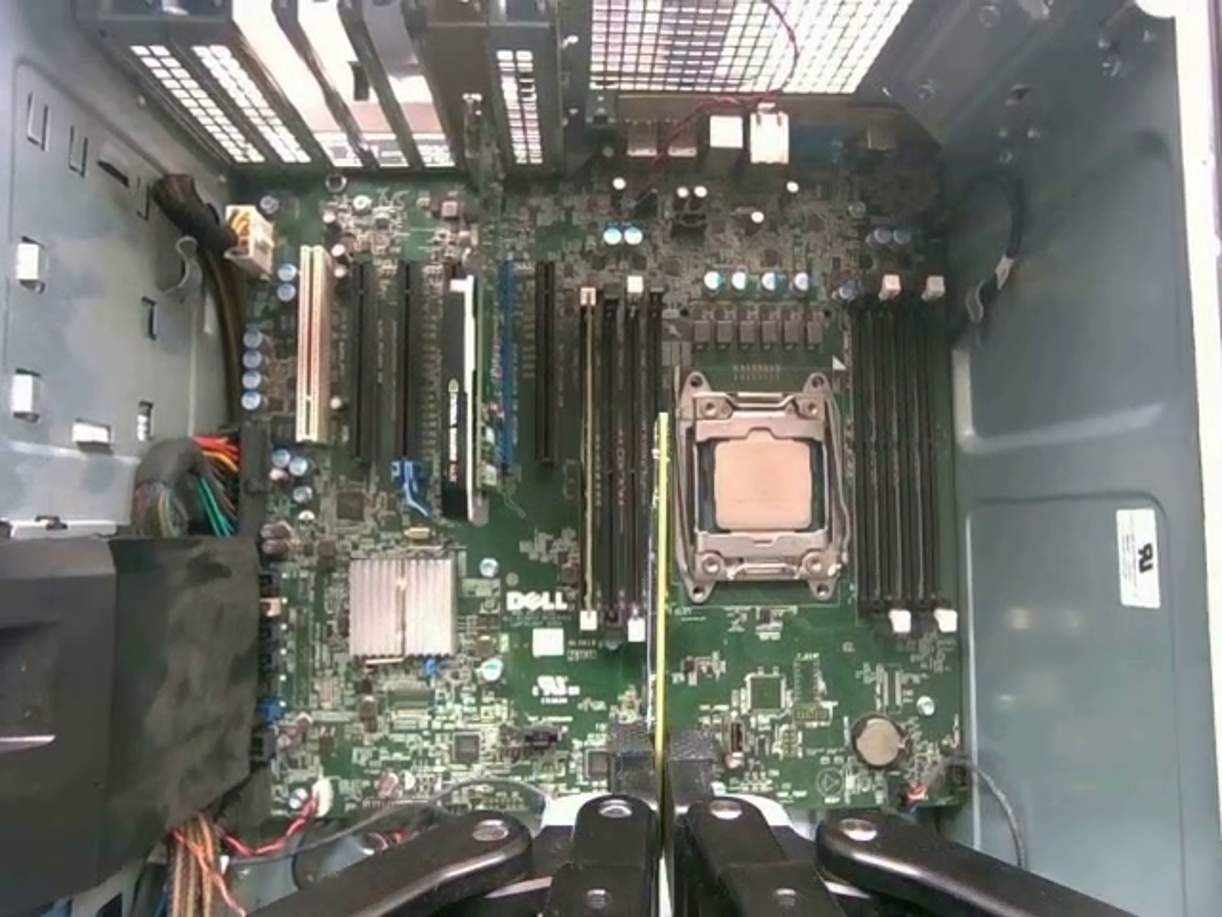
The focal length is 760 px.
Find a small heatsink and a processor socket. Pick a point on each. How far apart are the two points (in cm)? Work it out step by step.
Small heatsink: pixel (401, 606), depth ≈ 32.4 cm
Processor socket: pixel (760, 503), depth ≈ 33.5 cm
Difference across the image ≈ 16.2 cm
Depth difference = 33.5 − 32.4 = 1.1 cm
Distance = √(difference across the image² + depth difference²) = √(16.2² + 1.1²) = 16.2 cm
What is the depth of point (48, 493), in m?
0.223
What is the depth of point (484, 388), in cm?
28.1
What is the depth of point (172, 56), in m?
0.254
